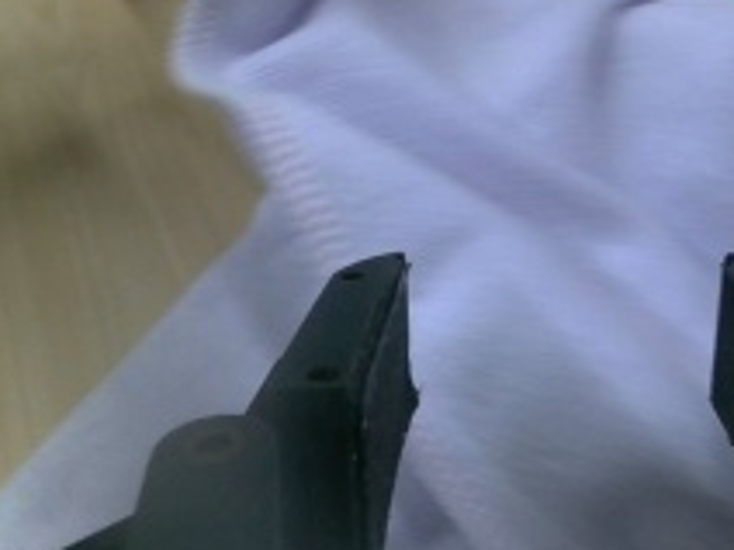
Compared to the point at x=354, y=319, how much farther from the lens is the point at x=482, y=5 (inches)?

8.1 inches

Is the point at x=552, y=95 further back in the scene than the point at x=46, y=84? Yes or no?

No

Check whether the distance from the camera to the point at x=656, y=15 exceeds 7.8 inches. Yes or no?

Yes

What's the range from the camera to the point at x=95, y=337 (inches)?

10.0 inches

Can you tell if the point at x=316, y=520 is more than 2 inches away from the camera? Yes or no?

Yes

